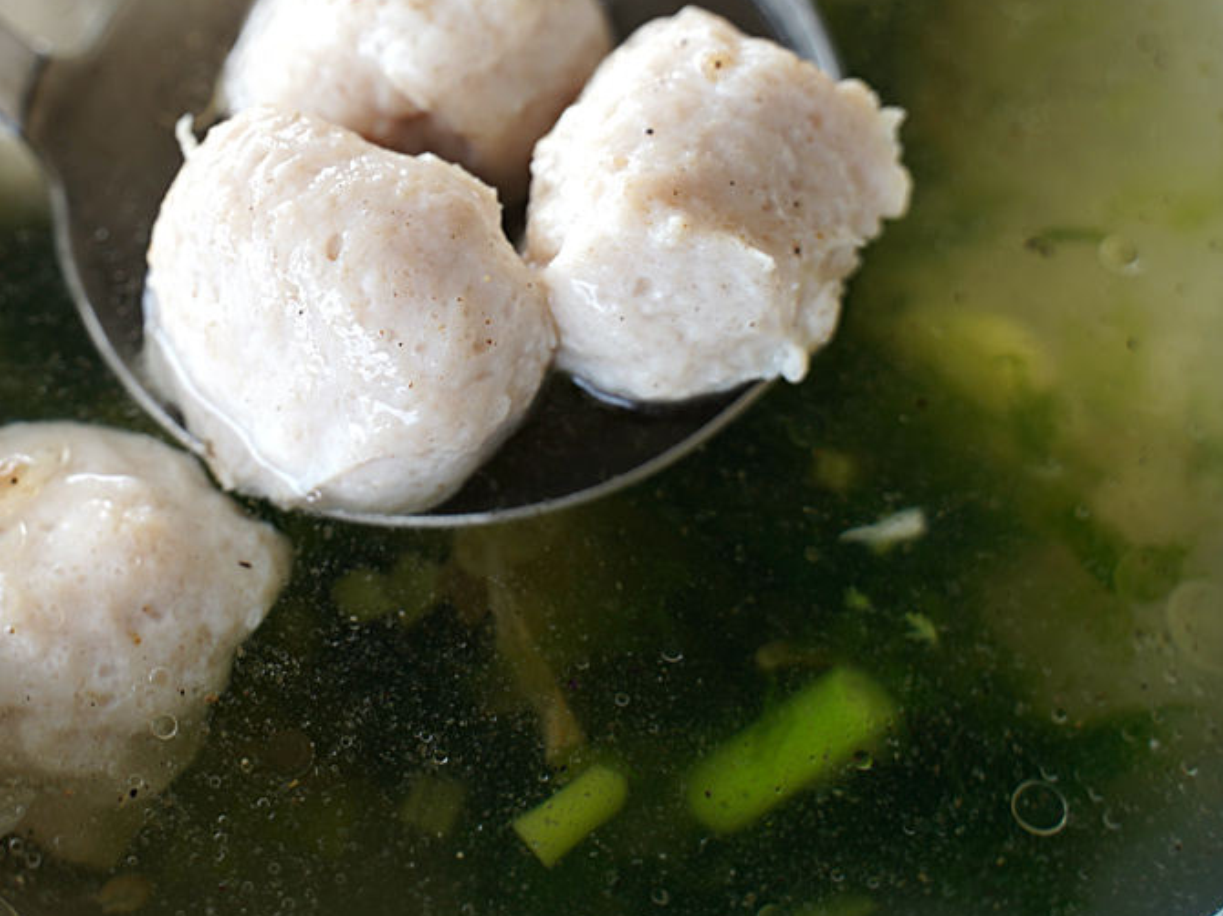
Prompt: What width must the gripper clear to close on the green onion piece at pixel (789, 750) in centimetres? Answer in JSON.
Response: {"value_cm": 0.8}

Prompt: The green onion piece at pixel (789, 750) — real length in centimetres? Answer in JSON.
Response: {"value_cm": 2.2}

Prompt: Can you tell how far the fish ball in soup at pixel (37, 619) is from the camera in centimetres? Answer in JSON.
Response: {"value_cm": 16.8}

